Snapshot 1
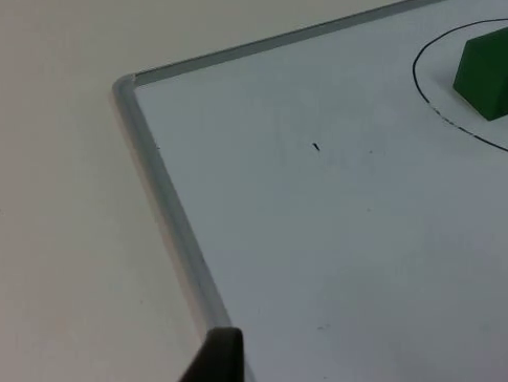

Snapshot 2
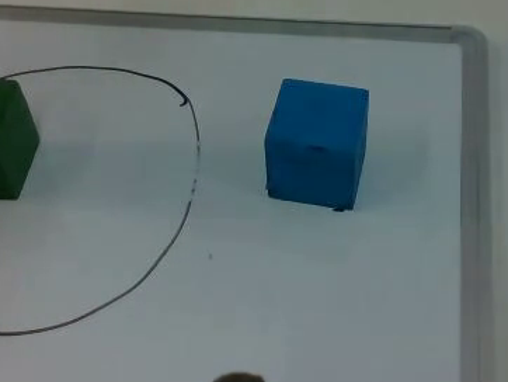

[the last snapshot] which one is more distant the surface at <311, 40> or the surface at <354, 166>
surface at <311, 40>
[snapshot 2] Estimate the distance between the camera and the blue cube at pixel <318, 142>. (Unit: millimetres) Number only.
445
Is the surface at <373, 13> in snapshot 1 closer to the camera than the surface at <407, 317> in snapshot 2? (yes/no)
no
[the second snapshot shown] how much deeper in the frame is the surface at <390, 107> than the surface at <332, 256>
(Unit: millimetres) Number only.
77
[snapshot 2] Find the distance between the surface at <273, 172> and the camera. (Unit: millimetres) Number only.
468
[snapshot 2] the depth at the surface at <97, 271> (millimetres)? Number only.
462
